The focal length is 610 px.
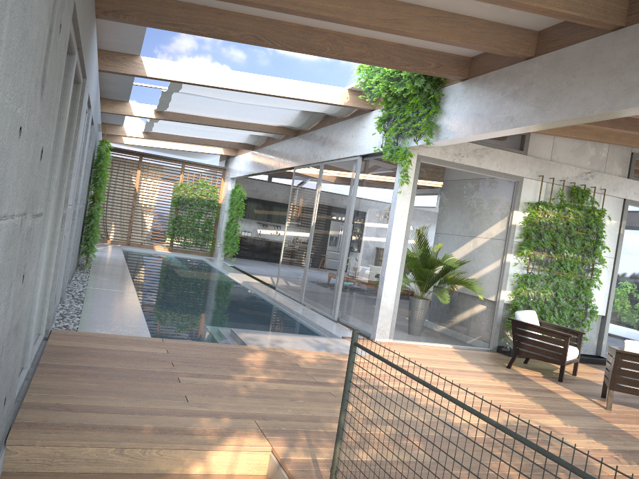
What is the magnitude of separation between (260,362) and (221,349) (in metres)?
0.57

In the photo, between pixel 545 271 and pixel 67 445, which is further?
pixel 545 271

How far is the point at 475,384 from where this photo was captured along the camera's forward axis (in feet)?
21.6

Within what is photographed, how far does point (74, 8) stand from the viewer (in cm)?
367

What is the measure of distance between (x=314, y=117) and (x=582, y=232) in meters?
5.41

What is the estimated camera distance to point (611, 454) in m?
4.77

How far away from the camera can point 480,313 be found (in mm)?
9089

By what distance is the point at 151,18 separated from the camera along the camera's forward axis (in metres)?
5.99

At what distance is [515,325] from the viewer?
7.90 metres

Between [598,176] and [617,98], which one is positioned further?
[598,176]

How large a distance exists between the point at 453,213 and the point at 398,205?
2.99ft

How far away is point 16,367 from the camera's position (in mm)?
3328

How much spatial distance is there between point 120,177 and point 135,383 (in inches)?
670

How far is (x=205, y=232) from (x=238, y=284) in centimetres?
748

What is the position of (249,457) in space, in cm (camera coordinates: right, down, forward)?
(-43, 134, 375)

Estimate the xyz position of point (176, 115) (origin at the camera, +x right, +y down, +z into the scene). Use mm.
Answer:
(-2978, -2590, 12755)

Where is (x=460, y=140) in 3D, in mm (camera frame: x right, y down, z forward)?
(1674, -1182, 7279)

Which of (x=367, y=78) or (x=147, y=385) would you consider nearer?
(x=147, y=385)

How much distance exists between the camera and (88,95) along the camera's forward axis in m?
6.56

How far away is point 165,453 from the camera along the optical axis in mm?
3582

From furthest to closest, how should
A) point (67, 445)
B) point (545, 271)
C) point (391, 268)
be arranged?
1. point (545, 271)
2. point (391, 268)
3. point (67, 445)

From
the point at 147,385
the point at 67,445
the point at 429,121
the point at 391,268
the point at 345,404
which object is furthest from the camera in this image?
the point at 391,268

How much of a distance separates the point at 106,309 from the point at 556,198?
660 cm
